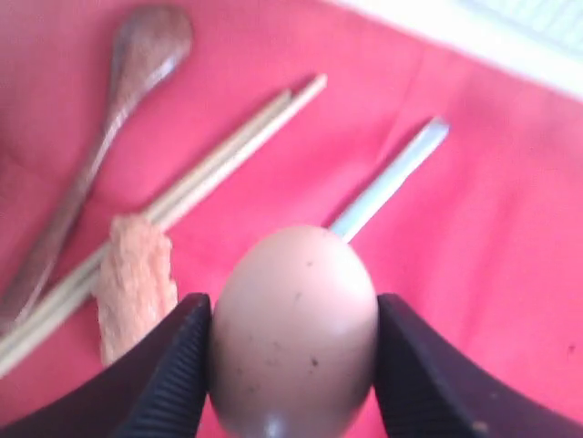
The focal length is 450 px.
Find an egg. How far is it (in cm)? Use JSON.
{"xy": [294, 330], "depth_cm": 9.5}
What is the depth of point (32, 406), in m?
0.205
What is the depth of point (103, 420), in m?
0.064
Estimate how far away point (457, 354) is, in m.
0.086
